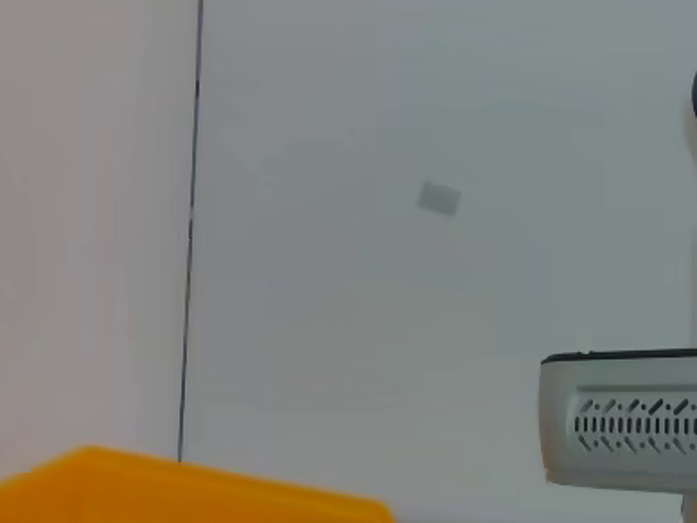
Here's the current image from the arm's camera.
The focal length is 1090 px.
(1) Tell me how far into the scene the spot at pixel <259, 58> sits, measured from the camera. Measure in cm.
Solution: 85.4
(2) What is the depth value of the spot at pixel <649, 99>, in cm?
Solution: 78.6
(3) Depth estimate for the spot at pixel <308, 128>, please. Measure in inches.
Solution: 33.5
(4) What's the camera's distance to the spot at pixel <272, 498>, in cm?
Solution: 57.3
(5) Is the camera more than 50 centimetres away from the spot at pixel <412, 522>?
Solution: Yes.
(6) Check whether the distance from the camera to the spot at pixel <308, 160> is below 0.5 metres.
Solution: No.
